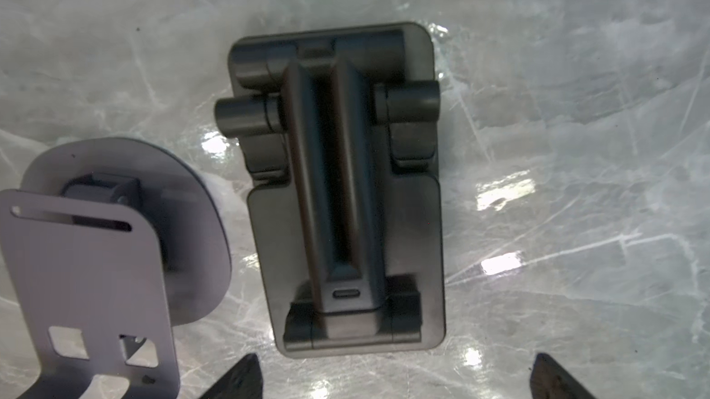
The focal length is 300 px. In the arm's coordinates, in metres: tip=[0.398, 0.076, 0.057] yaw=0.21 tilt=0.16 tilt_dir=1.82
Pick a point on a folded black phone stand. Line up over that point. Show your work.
Folded black phone stand: pixel (343, 185)
Going straight down, the gripper lands at: (399, 326)
Offset right in the image ~ -0.019 m
Offset up in the image ~ 0.049 m
Image right, in the arm's axes = (cos(yaw), sin(yaw)) = (cos(0.21), sin(0.21)) = (0.978, 0.208)
Image up, in the arm's axes = (-sin(yaw), cos(yaw)) = (-0.208, 0.978)
Move = offset right * image right + offset up * image up = -0.019 * (0.978, 0.208) + 0.049 * (-0.208, 0.978) = (-0.029, 0.044) m
New position = tip + move = (0.398, 0.076) + (-0.029, 0.044) = (0.369, 0.120) m
Distance to move = sqrt((-0.029)**2 + 0.044**2) = 0.053 m
Lined up before moving (within 0.02 m)? 0.053 >= 0.02, so no
